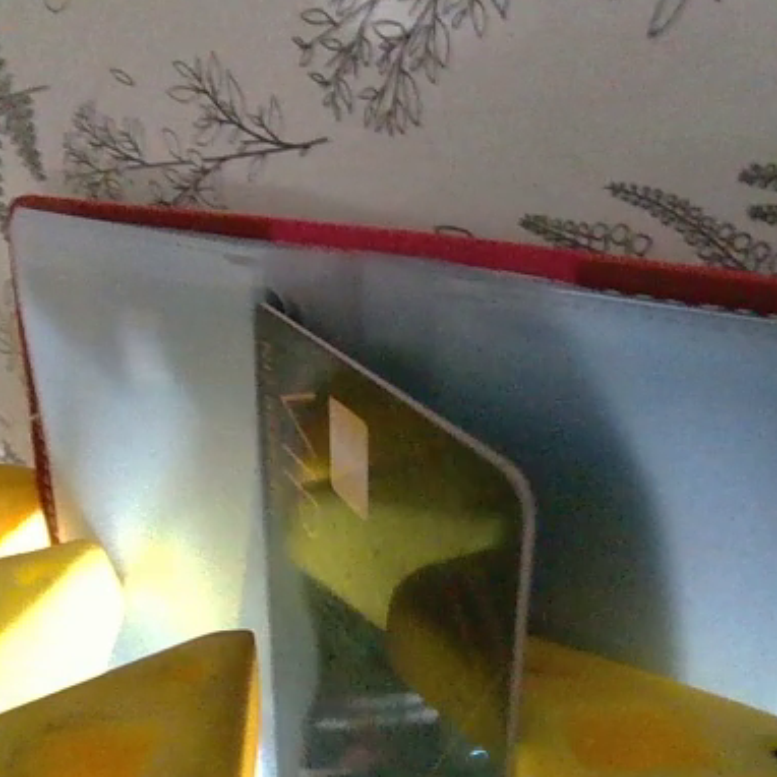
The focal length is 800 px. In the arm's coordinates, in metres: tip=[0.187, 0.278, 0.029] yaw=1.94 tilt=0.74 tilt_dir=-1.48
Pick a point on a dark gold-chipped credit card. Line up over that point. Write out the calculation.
Dark gold-chipped credit card: at (383, 633)
Where the gripper would land: (359, 670)
Offset right in the image ≈ 0.005 m
Offset up in the image ≈ 0.009 m
Image right, in the arm's axes = (cos(yaw), sin(yaw)) = (cos(1.94), sin(1.94)) = (-0.361, 0.933)
Image up, in the arm's axes = (-sin(yaw), cos(yaw)) = (-0.933, -0.361)
Move = offset right · image right + offset up · image up = 0.005 · (-0.361, 0.933) + 0.009 · (-0.933, -0.361) = (-0.010, 0.001) m
Goal = tip + move = (0.187, 0.278) + (-0.010, 0.001) = (0.177, 0.279) m
Length of the move = √((-0.010)² + 0.001²) = 0.010 m
Lined up before moving (within 0.02 m)? 0.010 < 0.02, so yes
